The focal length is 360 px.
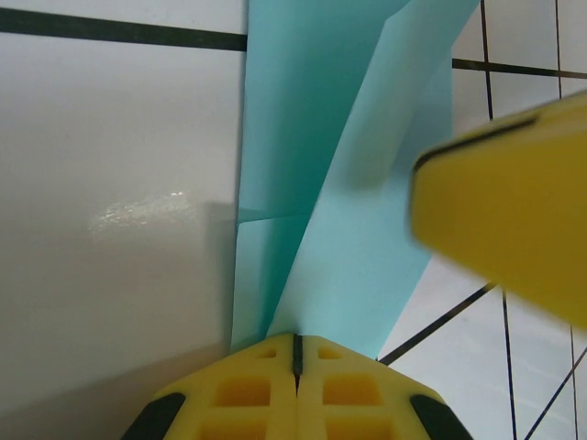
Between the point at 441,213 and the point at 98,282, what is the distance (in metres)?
0.064

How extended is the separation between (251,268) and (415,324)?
0.250 feet

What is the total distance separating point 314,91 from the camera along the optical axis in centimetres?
10.0

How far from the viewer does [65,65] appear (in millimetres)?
65

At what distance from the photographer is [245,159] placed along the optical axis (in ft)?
0.287

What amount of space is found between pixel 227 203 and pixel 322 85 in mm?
44

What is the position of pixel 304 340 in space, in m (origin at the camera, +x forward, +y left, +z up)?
(0.087, -0.003, -0.028)

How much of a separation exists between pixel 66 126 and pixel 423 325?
12.9cm

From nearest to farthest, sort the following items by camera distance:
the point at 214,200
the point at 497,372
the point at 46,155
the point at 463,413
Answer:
the point at 46,155 < the point at 214,200 < the point at 463,413 < the point at 497,372

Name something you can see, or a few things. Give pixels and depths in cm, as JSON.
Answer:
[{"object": "folded paper", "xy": [339, 183], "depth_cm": 10.6}]

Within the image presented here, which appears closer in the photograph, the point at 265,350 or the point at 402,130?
the point at 265,350

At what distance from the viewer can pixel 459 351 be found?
0.506 feet

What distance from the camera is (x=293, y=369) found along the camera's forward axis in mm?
72

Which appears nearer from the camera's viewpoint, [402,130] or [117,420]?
[117,420]

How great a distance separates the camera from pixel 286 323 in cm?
9.4

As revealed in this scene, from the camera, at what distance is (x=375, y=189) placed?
115 mm

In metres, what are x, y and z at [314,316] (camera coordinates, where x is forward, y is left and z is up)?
(0.100, -0.006, -0.026)

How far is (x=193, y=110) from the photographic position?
0.080 metres
